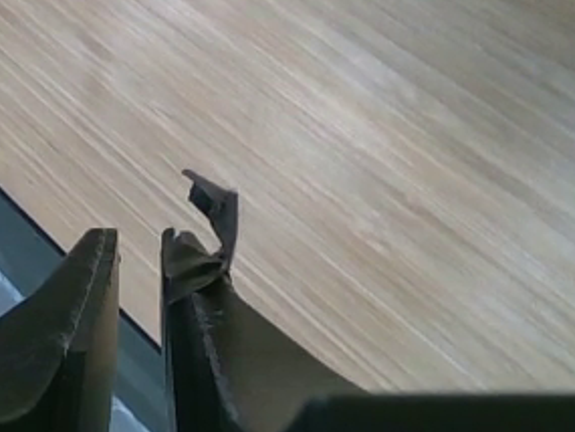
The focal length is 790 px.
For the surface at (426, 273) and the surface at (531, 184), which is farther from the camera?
The surface at (426, 273)
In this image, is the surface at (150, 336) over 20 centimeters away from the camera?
Yes
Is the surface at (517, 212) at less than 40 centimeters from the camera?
Yes
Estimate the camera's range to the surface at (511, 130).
15.4 centimeters
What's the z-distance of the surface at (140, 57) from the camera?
22.7 centimeters
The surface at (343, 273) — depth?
22.6 centimeters
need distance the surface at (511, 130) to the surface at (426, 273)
5.5 centimeters
